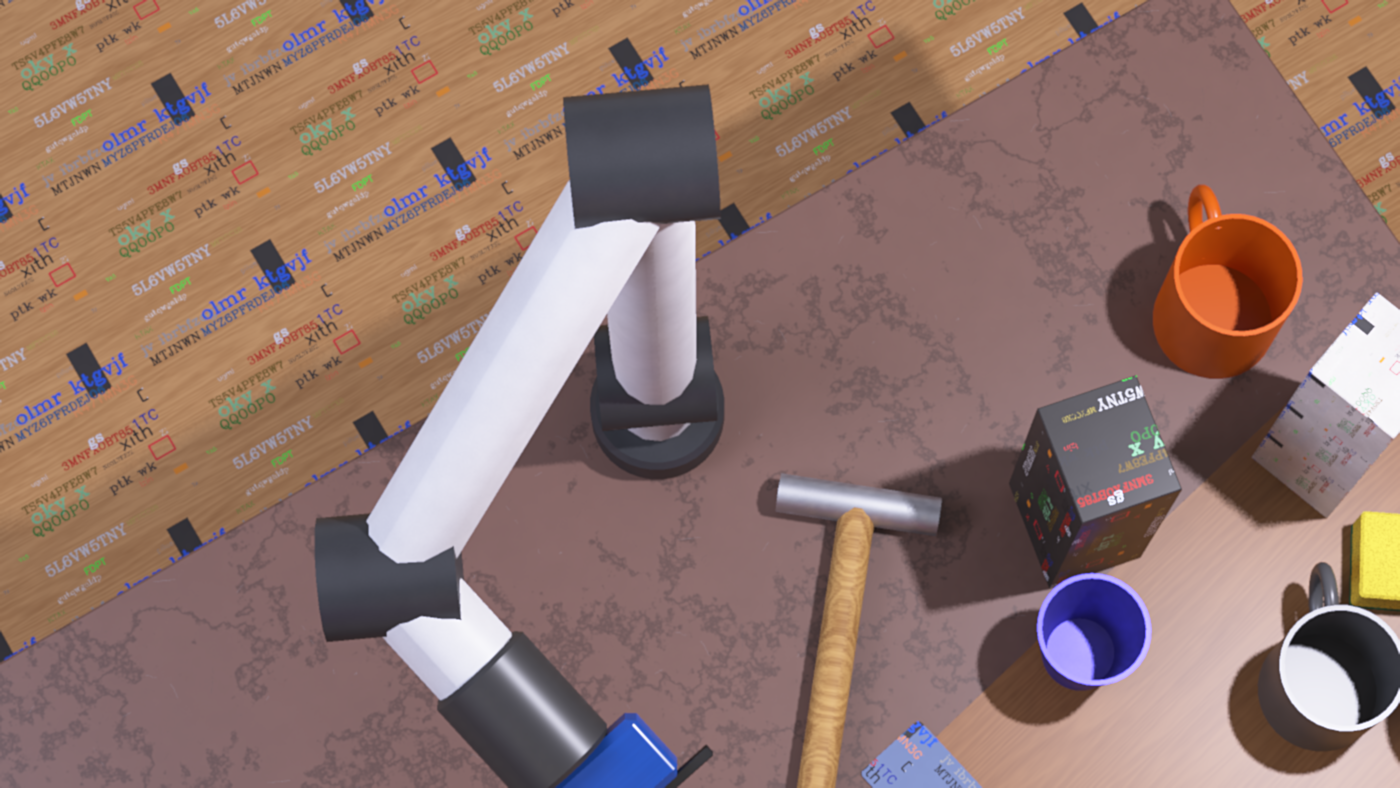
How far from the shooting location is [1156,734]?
2074 millimetres

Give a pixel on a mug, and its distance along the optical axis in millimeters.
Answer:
(1330, 672), 2081 millimeters

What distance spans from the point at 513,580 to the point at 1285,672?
1.720 feet

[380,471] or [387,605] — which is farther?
[380,471]

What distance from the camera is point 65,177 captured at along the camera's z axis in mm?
2951

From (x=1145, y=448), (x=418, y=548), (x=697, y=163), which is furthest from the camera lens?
(x=1145, y=448)

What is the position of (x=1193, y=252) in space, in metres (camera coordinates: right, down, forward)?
(0.337, -0.097, 2.115)

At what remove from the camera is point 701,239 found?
9.617ft

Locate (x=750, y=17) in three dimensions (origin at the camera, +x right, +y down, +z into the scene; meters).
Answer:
(0.049, -0.364, 2.992)

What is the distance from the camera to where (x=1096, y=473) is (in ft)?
6.304

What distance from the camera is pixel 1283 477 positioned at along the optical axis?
6.924 ft

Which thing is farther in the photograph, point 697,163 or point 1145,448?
point 1145,448

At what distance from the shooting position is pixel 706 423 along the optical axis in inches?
82.58

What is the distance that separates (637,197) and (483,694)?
0.298m

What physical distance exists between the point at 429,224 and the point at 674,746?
979 mm

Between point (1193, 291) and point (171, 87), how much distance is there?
3.948 feet

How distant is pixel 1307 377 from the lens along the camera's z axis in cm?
193.0

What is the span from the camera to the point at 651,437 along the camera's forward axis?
2.088 metres
